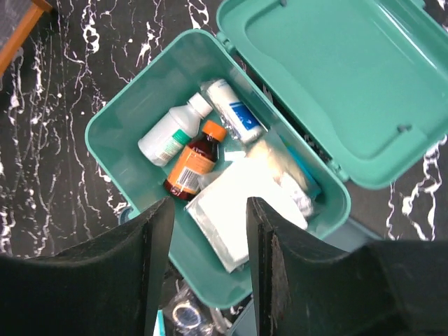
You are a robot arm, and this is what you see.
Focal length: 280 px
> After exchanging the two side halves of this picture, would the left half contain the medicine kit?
yes
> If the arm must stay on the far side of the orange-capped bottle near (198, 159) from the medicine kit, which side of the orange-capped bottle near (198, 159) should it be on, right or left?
left
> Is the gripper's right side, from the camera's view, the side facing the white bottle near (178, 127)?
no
